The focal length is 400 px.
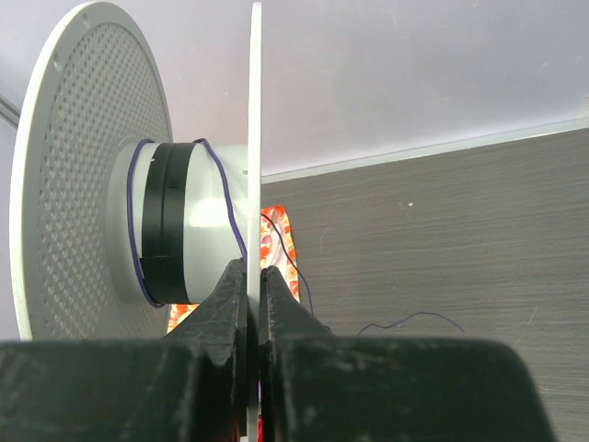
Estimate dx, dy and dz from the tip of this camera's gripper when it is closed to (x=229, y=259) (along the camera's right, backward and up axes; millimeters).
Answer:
(-12, -10, 5)

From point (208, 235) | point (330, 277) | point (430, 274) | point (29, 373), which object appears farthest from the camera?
point (330, 277)

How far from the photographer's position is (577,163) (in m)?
0.655

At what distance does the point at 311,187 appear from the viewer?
853 millimetres

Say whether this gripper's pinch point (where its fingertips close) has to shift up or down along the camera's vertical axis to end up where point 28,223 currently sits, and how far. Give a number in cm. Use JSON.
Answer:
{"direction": "up", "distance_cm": 1.9}

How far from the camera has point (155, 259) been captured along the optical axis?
6.23 inches

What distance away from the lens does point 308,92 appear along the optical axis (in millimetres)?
726

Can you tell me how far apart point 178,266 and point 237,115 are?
67.3 centimetres

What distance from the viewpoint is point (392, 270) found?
0.681 meters

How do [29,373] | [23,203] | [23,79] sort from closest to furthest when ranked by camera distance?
[29,373]
[23,203]
[23,79]

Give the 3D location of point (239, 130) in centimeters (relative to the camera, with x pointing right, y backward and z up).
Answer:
(-11.5, -82.1, 18.7)

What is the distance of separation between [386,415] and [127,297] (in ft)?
0.513

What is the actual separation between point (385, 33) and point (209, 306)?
0.623 m

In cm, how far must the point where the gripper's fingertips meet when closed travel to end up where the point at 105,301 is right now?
6.1

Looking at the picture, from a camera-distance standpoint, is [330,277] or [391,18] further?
[330,277]

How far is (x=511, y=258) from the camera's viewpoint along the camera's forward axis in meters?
0.618

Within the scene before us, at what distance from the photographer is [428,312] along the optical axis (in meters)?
0.621

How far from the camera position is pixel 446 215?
69.6 cm

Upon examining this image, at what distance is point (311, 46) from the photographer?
648 millimetres

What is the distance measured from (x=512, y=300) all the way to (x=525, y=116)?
33.6 cm

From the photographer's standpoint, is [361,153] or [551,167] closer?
[551,167]

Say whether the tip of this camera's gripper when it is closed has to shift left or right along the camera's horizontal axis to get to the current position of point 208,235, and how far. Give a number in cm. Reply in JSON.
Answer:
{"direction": "left", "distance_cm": 2.0}

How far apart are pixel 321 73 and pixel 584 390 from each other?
1.906 feet

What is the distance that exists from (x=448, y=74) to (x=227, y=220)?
0.624 meters

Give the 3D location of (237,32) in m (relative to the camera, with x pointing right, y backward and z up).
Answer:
(-0.092, -0.639, 0.304)

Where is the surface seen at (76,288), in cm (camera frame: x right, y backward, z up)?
(-7.4, -12.9, -2.3)
